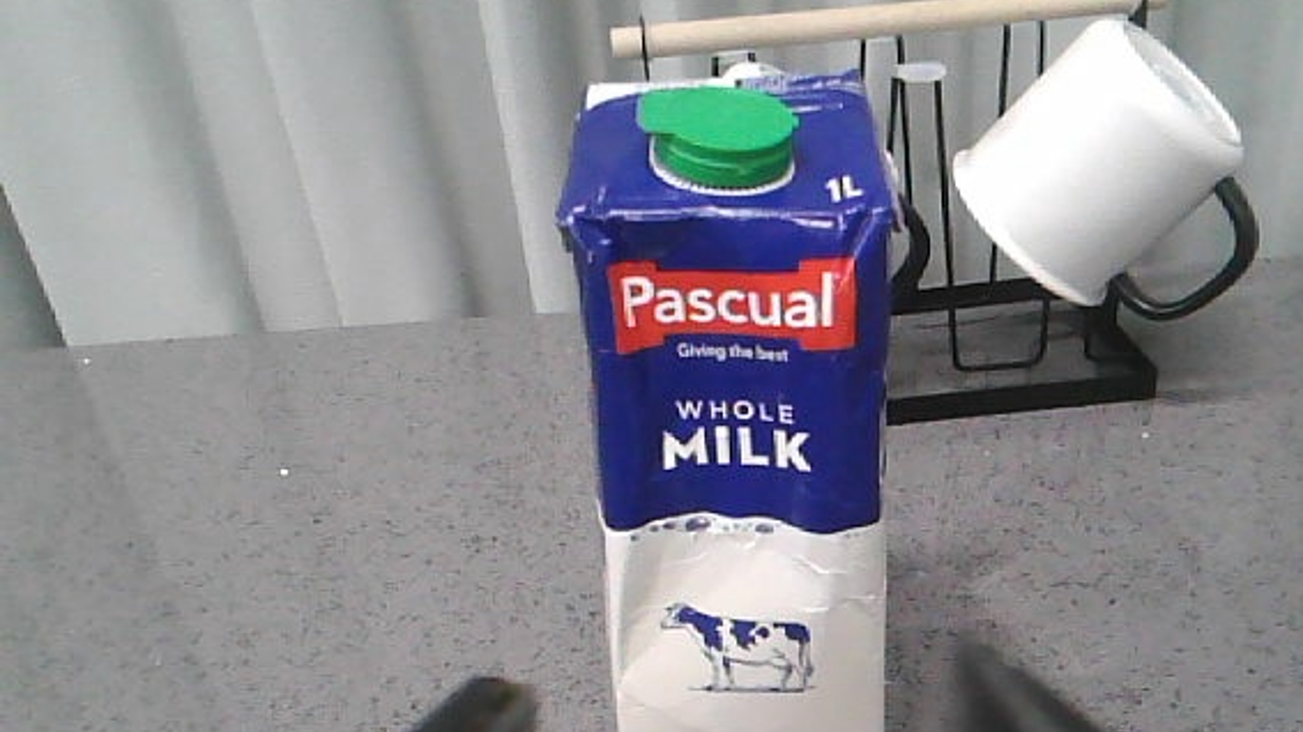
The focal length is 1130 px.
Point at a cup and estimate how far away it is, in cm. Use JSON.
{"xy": [1117, 143], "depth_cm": 44.7}
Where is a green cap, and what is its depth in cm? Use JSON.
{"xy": [719, 134], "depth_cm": 24.5}
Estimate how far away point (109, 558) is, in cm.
50.3
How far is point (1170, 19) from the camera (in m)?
0.64
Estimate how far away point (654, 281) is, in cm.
24.8
